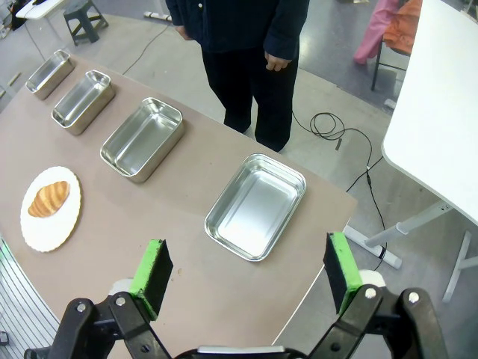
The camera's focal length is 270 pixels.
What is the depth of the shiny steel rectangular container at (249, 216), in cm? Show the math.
Physical size ~ 18.7 cm
Edge pixels: (229, 249), (282, 164)
Apparent size = sqrt((282 - 229)**2 + (249 - 164)**2) = 100 px
Distance = focal length * physical size / apparent size = 270 * 18.7 / 100 = 50.5 cm
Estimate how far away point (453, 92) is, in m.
0.630
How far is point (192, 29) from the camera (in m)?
0.760
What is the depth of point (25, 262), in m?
0.513
